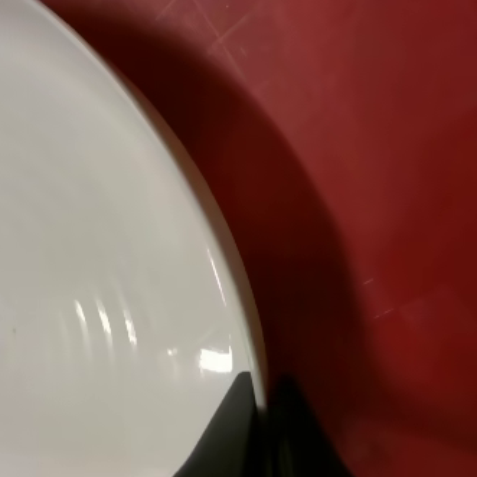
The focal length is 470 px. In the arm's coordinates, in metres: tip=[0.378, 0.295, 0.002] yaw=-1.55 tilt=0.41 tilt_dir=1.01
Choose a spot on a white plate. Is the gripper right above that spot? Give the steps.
White plate: pixel (26, 255)
Where the gripper would land: (279, 371)
Gap right in the picture: about -0.065 m
Gap up in the picture: about 0.021 m
Picture right, in the arm's axes = (cos(yaw), sin(yaw)) = (cos(-1.55), sin(-1.55)) = (0.021, -1.000)
Picture up, in the arm's axes = (-sin(yaw), cos(yaw)) = (1.000, 0.021)
Move = gap right * picture right + gap up * picture up = -0.065 * (0.021, -1.000) + 0.021 * (1.000, 0.021) = (0.020, 0.065) m
Goal = tip + move = (0.378, 0.295) + (0.020, 0.065) = (0.398, 0.360) m
Length of the move = sqrt(0.020^2 + 0.065^2) = 0.068 m
Lined up (within 0.02 m)? 0.068 >= 0.02, so no
